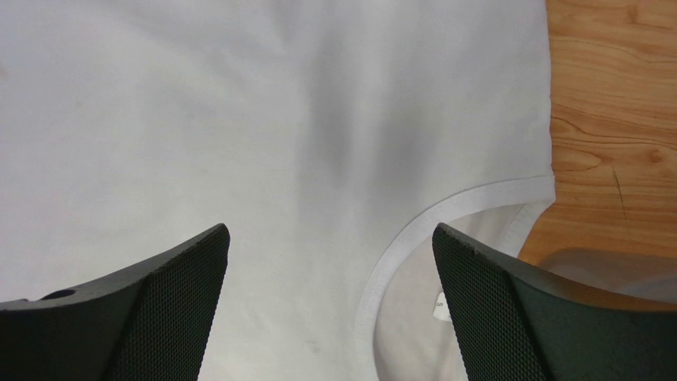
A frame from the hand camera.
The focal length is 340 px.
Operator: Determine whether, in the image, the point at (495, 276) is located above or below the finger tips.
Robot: below
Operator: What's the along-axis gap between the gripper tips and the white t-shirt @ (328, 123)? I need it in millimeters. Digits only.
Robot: 79
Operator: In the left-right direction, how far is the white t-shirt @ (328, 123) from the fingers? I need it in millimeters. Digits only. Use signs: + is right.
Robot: -3
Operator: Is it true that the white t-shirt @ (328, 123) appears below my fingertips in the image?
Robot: no
